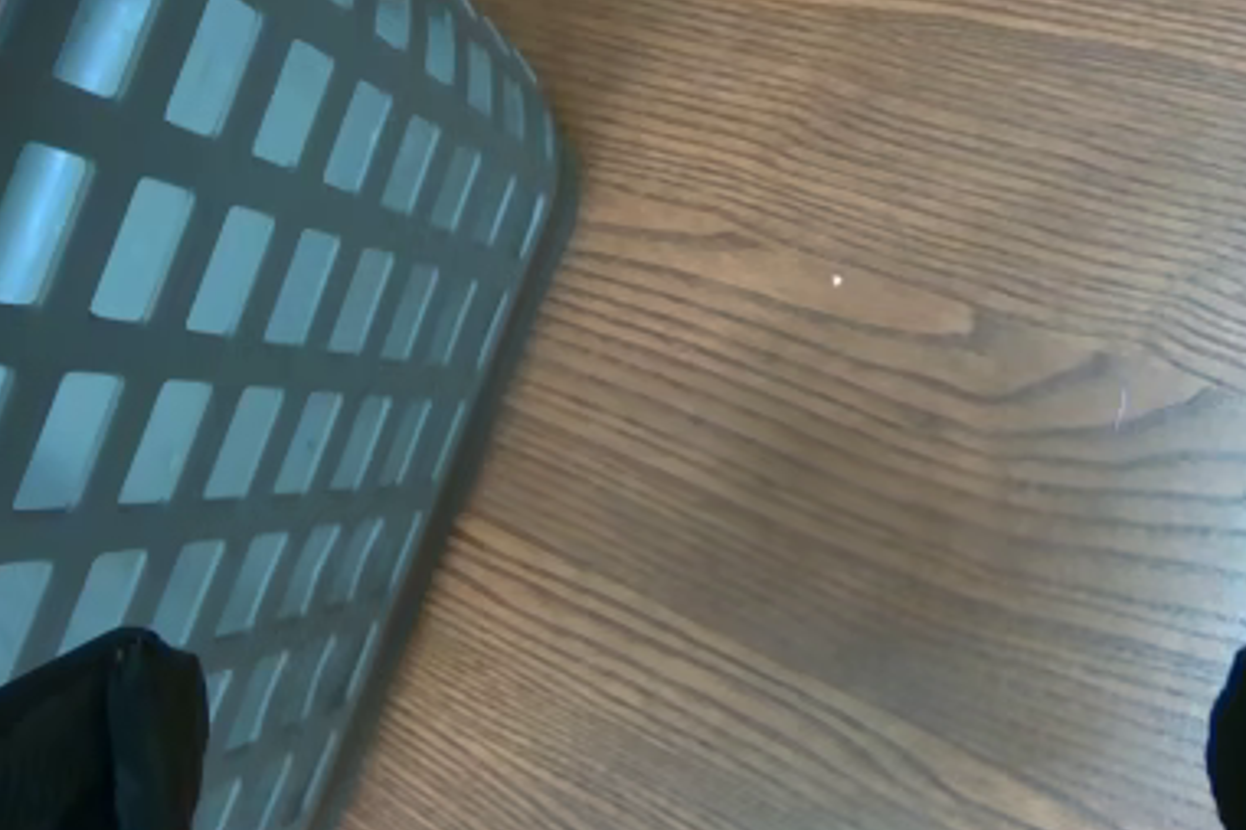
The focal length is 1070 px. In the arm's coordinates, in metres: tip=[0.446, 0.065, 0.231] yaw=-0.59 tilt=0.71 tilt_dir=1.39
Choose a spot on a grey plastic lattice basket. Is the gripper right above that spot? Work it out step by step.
Grey plastic lattice basket: at (116, 171)
Spot straight below the gripper: (945, 570)
Gap right in the picture: about -0.114 m
Gap up in the picture: about 0.072 m
Picture right, in the arm's axes = (cos(yaw), sin(yaw)) = (cos(-0.59), sin(-0.59)) = (0.831, -0.556)
Picture up, in the arm's axes = (-sin(yaw), cos(yaw)) = (0.556, 0.831)
Move = gap right * picture right + gap up * picture up = -0.114 * (0.831, -0.556) + 0.072 * (0.556, 0.831) = (-0.055, 0.123) m
New position = tip + move = (0.446, 0.065) + (-0.055, 0.123) = (0.391, 0.188) m
Length of the move = sqrt((-0.055)^2 + 0.123^2) = 0.135 m
Lined up (within 0.02 m)? 0.135 >= 0.02, so no
